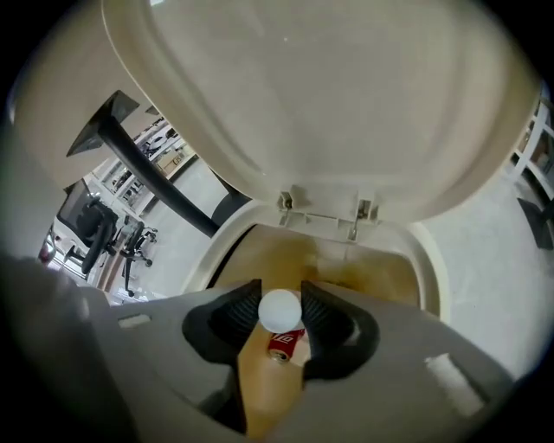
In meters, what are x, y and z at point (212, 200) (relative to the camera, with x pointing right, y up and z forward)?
(-0.490, 0.128, 0.864)

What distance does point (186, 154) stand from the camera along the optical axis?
1893 mm

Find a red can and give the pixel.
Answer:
[285,345]

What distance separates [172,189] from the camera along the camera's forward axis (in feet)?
1.106

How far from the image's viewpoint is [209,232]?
494 mm

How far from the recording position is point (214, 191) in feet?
3.068

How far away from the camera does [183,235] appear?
30.51 inches

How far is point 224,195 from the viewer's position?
83.8 cm

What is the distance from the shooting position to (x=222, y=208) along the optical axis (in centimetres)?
71.6

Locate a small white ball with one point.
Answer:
[279,311]

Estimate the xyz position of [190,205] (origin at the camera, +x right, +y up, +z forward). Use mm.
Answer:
(-317, 45, 404)

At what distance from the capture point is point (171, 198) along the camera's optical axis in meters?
0.342
